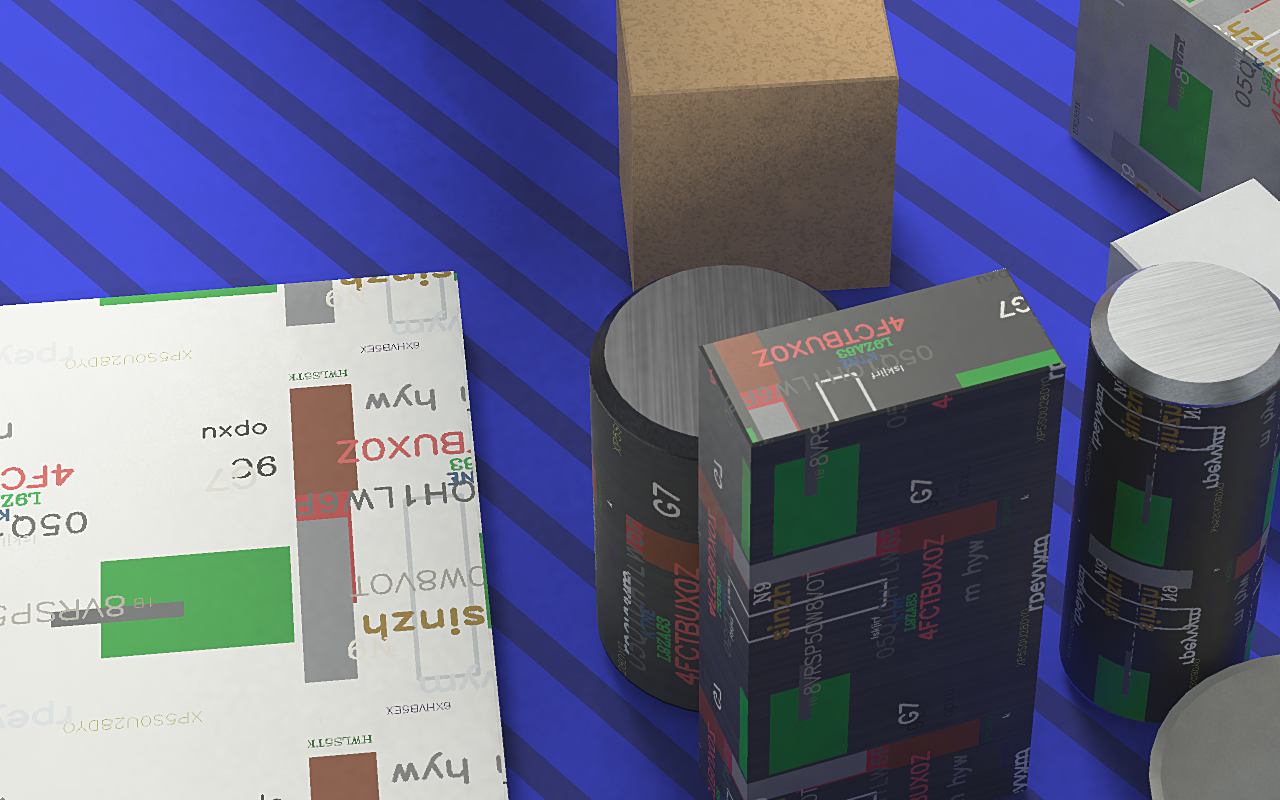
Q: Let me know the depth of the box at pixel <758, 137>. Report lengths in metres. Roughly is fine. Reply in plain English.
A: Depth: 1.2 m.
Q: nearer the camera? the can at pixel <1171, 485> or point <148, 206>
Reply in plain English.
A: I'd say the can at pixel <1171, 485>.
Q: does point <925, 136> sit closer to the lens than point <910, 572> does
Write 1 for yes and 0 for no.
A: 0
